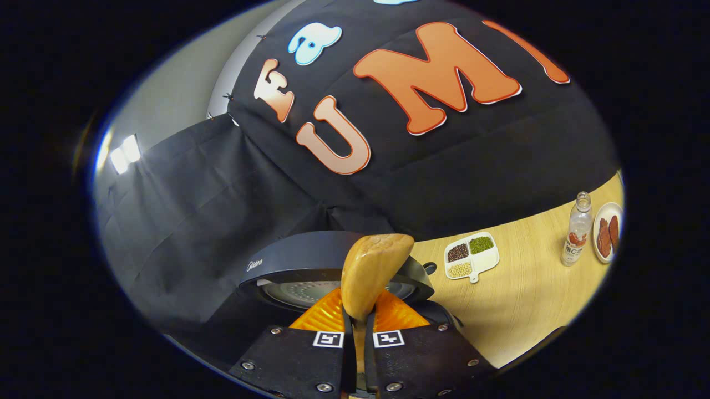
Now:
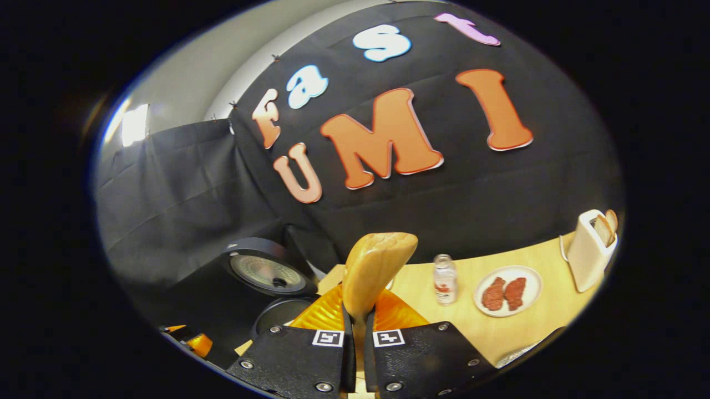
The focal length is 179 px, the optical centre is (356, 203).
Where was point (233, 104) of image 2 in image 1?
[228, 96]
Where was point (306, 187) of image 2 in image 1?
[347, 152]
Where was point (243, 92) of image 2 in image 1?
[235, 80]
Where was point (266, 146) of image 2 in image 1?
[281, 120]
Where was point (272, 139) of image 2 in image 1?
[286, 109]
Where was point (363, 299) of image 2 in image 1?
on the gripper
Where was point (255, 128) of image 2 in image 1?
[262, 107]
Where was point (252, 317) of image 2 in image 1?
hidden
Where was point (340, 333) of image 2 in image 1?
on the gripper
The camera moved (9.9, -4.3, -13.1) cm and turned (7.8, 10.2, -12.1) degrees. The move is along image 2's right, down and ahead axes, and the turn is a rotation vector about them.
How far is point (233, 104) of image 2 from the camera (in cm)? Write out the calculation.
In image 1: (228, 96)
Lens distortion: too large to triangulate
Depth ≈ 74.7 cm
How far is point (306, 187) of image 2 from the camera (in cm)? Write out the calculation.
In image 1: (347, 152)
Lens distortion: too large to triangulate
Depth ≈ 77.2 cm
